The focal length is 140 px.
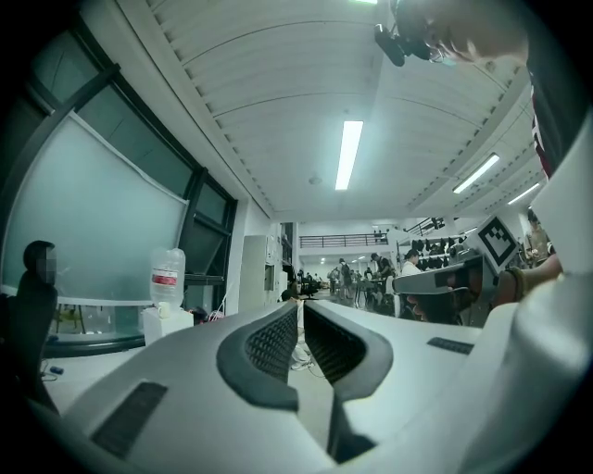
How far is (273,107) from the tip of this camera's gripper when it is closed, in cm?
181.2

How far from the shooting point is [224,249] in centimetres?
216.1

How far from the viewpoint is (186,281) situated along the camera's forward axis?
1366mm

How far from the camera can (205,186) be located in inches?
72.91

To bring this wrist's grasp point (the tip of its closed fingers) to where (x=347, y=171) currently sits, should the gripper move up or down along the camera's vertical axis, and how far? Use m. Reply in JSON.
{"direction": "up", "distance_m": 0.891}

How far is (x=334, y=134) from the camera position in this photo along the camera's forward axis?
1500 millimetres

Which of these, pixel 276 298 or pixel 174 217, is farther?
pixel 276 298

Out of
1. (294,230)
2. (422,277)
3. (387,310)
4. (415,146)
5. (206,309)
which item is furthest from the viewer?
(294,230)

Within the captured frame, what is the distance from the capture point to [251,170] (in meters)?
2.177

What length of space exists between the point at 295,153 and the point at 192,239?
1849 mm

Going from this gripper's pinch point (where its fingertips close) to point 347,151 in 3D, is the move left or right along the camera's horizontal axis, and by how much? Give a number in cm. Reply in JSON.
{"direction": "right", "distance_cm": 55.5}

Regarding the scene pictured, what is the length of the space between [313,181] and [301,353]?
87.41 inches

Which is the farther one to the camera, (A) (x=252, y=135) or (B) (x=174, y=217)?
(A) (x=252, y=135)

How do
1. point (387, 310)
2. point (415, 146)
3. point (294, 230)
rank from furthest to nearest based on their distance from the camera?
point (294, 230) > point (387, 310) > point (415, 146)

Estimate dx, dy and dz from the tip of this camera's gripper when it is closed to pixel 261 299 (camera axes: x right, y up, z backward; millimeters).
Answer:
(-529, -898, -1815)

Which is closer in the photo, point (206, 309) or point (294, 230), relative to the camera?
point (206, 309)

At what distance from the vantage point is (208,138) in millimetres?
1270

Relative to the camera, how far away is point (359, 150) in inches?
66.69

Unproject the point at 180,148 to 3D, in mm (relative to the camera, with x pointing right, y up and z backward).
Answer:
(-1390, 1035, -1212)

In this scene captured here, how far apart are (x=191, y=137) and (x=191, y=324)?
6.080ft

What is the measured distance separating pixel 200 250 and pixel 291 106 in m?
2.186

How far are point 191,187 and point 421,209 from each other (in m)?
4.804

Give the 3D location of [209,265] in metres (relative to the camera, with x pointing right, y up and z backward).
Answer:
(-1.426, -0.492, -2.047)

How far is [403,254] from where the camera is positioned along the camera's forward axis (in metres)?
2.890

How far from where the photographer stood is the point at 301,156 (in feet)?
6.213

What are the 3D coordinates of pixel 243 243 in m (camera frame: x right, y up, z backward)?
(-0.893, -0.129, -2.229)

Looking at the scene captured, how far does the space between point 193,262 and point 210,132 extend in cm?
170.9
